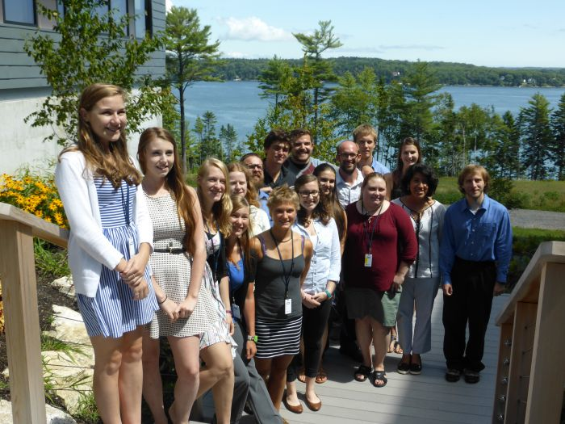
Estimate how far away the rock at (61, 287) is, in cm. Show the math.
Edge pixels: (51, 285), (73, 285)
Physical size ~ 20.2 cm
Apparent size = 73 - 51 = 22 px
Focal length ~ 600 px
Distance from the camera = focal length * physical size / apparent size = 600 * 20.2 / 22 = 550.9 cm
